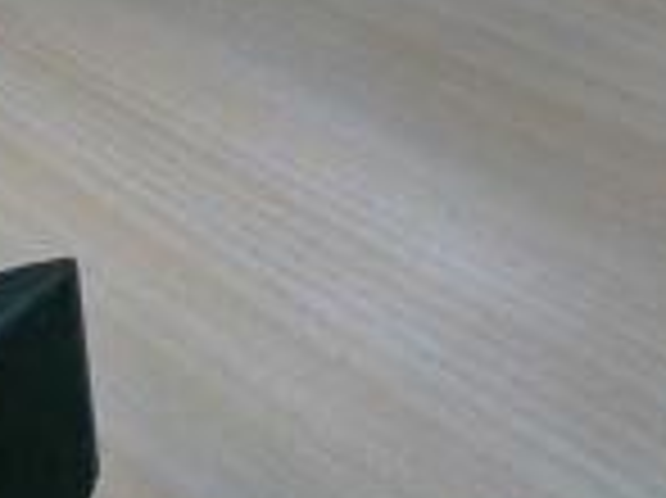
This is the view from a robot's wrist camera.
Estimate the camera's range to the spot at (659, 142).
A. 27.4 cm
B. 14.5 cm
B. 14.5 cm
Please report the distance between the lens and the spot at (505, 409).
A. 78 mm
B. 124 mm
B. 124 mm
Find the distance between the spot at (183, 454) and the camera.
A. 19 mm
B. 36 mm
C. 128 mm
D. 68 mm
C. 128 mm
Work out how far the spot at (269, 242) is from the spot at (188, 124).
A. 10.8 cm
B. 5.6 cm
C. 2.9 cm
C. 2.9 cm
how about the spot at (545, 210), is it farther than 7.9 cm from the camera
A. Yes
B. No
A. Yes
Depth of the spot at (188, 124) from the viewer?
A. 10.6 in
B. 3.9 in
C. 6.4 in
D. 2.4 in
C. 6.4 in
